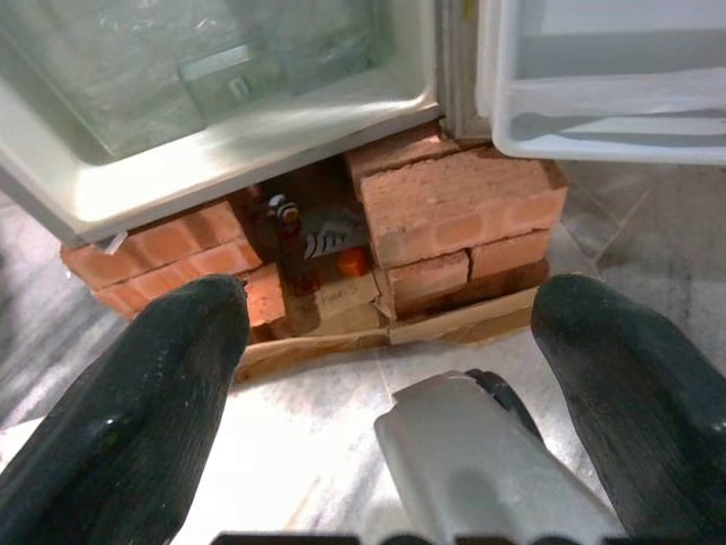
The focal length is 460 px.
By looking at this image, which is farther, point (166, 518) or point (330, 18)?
point (330, 18)

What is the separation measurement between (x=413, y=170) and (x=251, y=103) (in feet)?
0.669

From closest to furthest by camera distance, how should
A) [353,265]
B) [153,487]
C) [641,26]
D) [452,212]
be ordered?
[153,487]
[641,26]
[452,212]
[353,265]

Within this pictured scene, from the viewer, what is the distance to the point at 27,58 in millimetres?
434

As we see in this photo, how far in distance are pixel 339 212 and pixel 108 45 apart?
382mm

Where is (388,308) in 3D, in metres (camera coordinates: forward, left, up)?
(0.612, -0.032, -0.050)

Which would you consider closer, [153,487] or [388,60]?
[153,487]

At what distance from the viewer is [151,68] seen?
475mm

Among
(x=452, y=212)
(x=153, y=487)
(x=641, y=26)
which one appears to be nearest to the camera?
(x=153, y=487)

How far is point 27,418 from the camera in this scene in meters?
0.641

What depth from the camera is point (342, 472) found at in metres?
0.539

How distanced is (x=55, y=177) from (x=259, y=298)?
25.7cm

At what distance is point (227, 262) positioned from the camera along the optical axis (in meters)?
0.610

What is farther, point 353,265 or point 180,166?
point 353,265

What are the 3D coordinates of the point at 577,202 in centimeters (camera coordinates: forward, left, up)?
(69.9, -32.3, 10.1)

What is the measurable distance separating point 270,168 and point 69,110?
211 millimetres

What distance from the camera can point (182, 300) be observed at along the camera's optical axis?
0.079m

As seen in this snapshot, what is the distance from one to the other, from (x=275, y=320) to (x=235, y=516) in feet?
0.746

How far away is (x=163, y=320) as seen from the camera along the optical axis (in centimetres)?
7.3

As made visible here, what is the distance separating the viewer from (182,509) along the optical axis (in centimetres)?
7.2

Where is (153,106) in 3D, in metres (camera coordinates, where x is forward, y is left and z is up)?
(0.505, 0.227, 0.177)

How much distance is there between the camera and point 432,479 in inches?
7.18

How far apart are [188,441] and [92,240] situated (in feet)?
1.670
